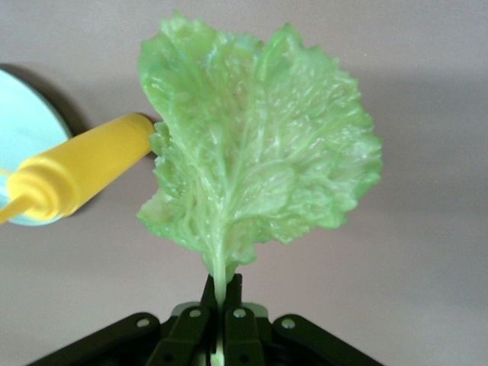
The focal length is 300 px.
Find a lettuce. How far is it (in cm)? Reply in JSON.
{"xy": [267, 146], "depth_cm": 12.1}
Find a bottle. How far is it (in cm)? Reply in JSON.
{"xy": [53, 182], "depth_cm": 19.3}
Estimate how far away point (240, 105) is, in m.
0.118
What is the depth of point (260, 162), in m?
0.121
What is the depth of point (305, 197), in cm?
12.4
